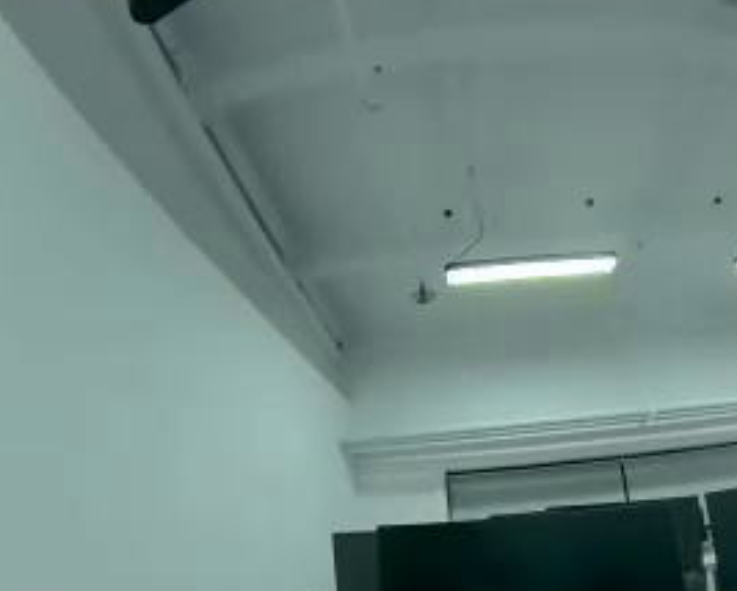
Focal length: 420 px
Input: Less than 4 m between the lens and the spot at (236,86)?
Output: yes
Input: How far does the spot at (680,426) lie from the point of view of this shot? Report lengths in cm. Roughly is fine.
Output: 290 cm
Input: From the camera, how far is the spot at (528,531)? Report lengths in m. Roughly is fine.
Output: 0.58 m
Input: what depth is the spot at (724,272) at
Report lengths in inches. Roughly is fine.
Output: 118 in
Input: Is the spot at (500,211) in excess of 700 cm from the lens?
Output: no
